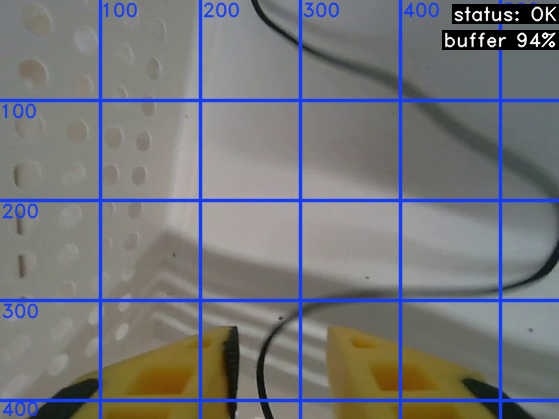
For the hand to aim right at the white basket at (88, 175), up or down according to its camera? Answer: Shift up, then it points at the white basket at (88, 175).
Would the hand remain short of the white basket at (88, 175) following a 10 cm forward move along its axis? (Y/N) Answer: N
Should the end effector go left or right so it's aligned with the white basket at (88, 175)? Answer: I'm going with left.
